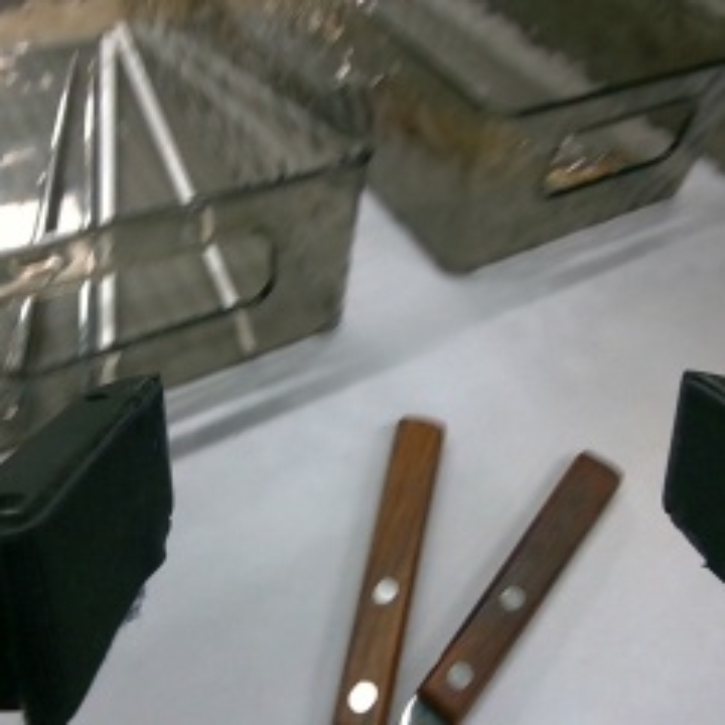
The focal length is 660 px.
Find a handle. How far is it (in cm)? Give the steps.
Location: (367, 687)
Edges: (366, 569), (413, 578)
Size in the image = √((413 - 366)² + (578 - 569)²) = 48 px
Actual size ≈ 1.3 cm
Distance = focal length · actual size / size in the image = 660 · 1.3 / 48 = 17.9 cm
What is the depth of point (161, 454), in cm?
9.2
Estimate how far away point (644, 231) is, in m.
0.313
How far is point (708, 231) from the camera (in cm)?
32.0
